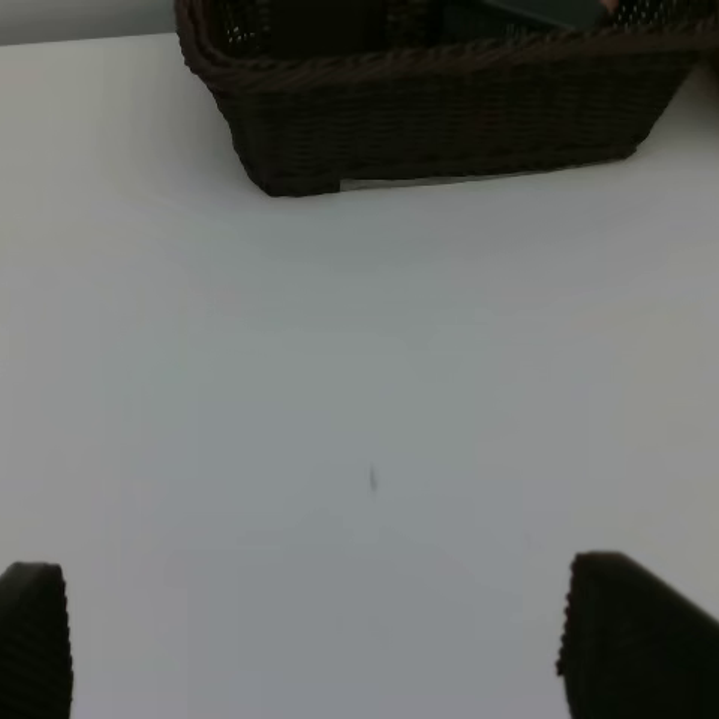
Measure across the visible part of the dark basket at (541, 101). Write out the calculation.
Actual span ≈ 24.5 cm
Edge pixels: (216, 98), (670, 98)
Span in the image = 670 − 216 = 454 px
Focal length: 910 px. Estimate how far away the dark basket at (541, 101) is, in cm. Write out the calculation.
Depth = focal length × actual span / span in the image = 910 × 24.5 / 454 = 49.1 cm
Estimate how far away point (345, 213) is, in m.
0.512
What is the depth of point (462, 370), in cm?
44.8
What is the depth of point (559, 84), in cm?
47.5
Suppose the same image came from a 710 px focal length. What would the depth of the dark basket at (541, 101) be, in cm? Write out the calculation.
Depth = focal length × actual span / span in the image = 710 × 24.5 / 454 = 38.3 cm
